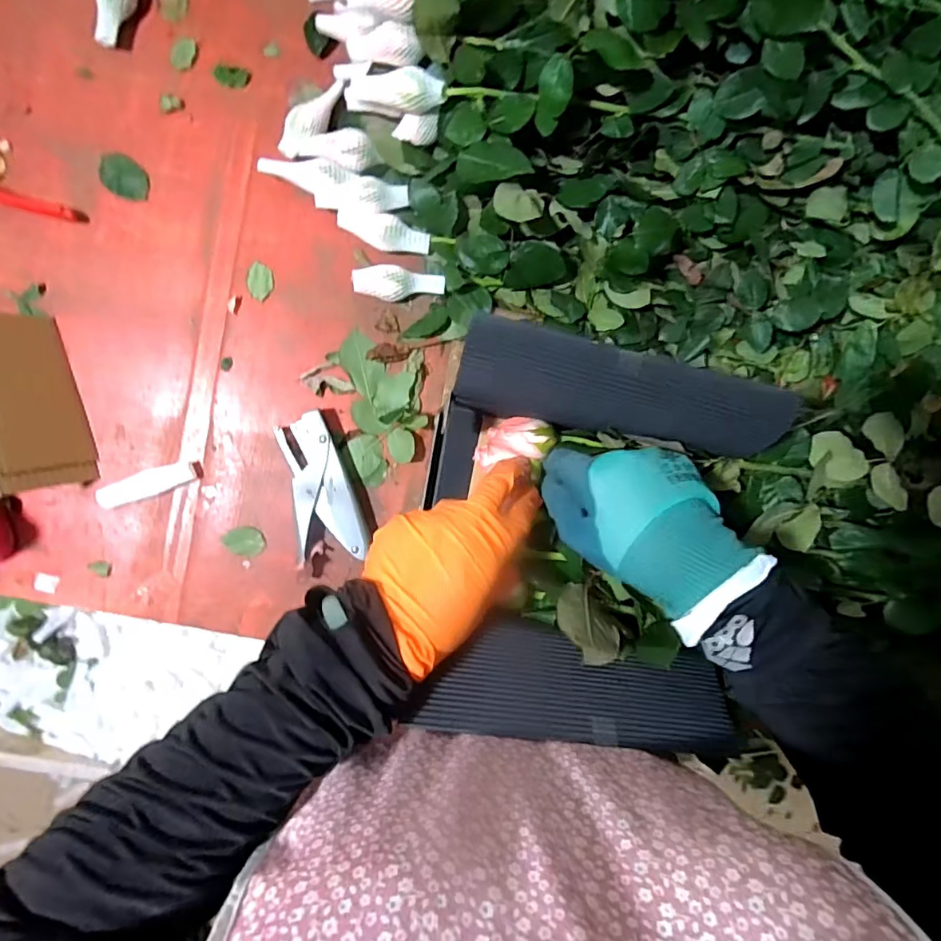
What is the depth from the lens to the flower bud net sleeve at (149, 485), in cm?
49.4
